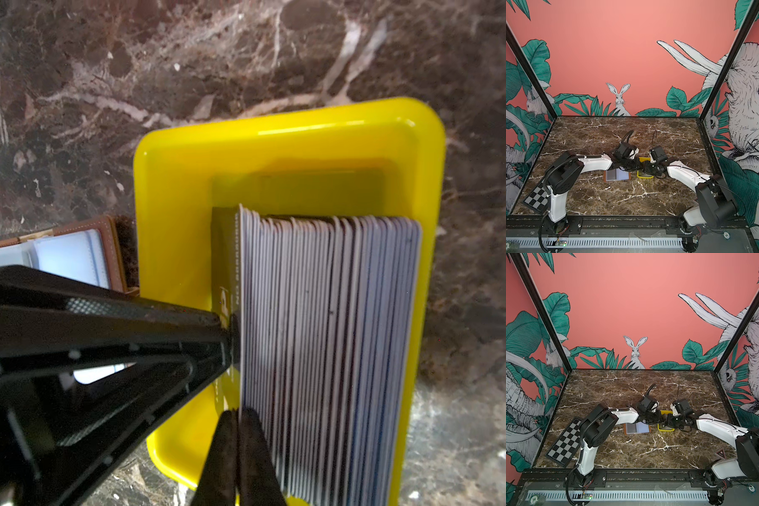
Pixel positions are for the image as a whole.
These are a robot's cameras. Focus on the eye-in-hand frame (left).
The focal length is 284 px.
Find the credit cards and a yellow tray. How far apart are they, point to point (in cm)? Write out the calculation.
Credit cards: pixel (328, 350), depth ≈ 7.6 cm
Yellow tray: pixel (290, 126), depth ≈ 7.9 cm
Difference across the image ≈ 5.8 cm
Depth difference = 7.9 − 7.6 = 0.3 cm
Distance = √(difference across the image² + depth difference²) = √(5.8² + 0.3²) = 5.8 cm
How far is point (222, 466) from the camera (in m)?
0.07
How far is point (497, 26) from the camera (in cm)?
8.8
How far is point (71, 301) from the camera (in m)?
0.09
